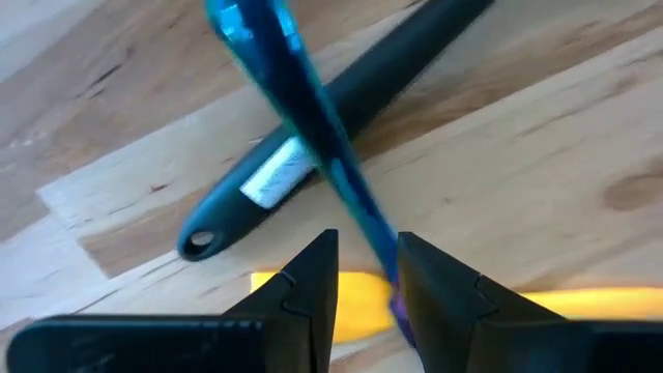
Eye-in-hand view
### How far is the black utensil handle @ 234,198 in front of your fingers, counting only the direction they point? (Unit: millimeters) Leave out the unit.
14

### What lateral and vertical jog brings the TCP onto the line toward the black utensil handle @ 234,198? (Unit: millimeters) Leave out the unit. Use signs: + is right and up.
[-45, +12]

